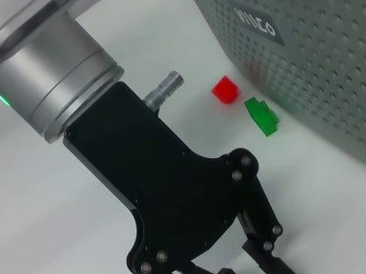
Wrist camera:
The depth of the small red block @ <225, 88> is 47.4cm.
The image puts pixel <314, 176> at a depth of 37.9cm.
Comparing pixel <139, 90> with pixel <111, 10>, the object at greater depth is pixel <111, 10>.
